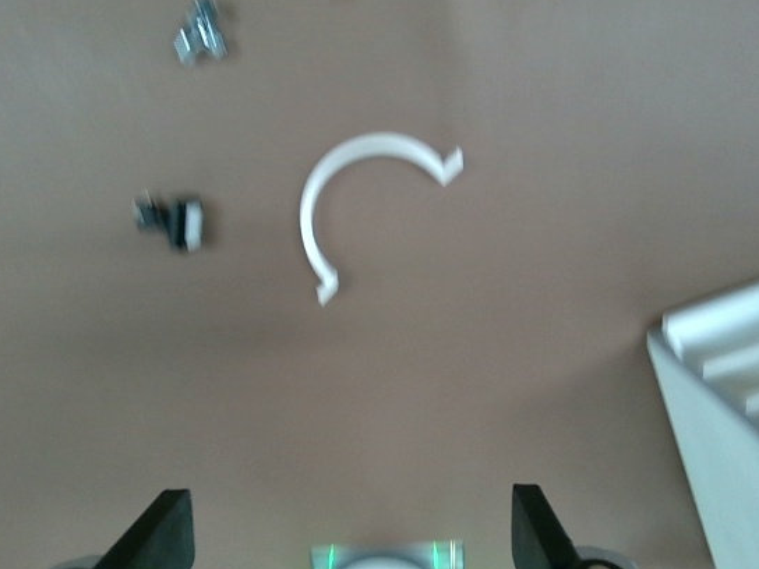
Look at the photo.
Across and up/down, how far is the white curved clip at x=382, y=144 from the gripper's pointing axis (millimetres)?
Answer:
right by 3 mm, up by 173 mm
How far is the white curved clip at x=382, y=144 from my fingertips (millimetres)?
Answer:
~410 mm
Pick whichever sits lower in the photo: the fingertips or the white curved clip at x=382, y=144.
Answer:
the fingertips
